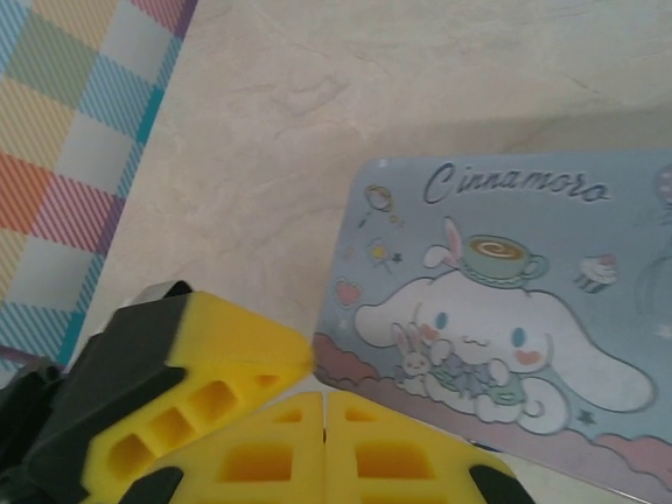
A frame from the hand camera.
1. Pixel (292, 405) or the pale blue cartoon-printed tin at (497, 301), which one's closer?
pixel (292, 405)
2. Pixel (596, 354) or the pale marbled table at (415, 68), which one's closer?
pixel (596, 354)
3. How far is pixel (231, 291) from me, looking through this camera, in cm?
42.0 cm
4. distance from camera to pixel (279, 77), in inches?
18.3 in
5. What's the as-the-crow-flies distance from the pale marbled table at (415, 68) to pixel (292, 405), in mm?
336 mm
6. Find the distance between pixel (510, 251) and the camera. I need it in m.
0.205 m
